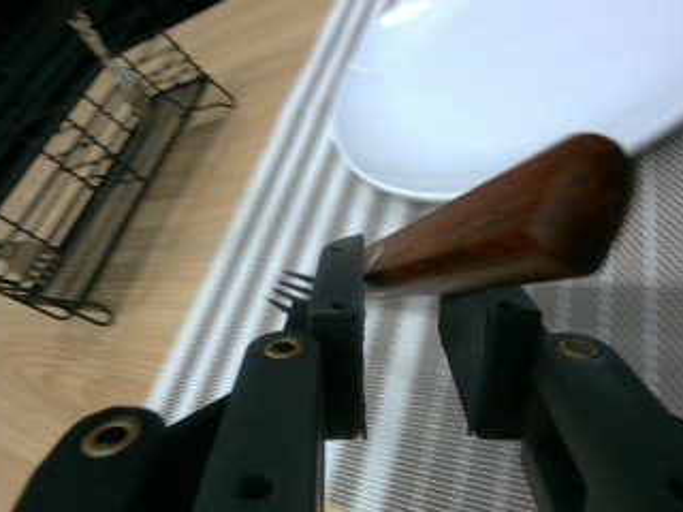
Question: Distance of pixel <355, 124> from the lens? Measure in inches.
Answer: From where the picture was taken, pixel <355, 124> is about 10.1 inches away.

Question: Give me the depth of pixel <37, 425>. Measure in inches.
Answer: From the lens, pixel <37, 425> is about 11.6 inches away.

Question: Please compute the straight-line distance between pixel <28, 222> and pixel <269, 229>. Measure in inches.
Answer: Measured in 3D, the distance from pixel <28, 222> to pixel <269, 229> is 15.6 inches.

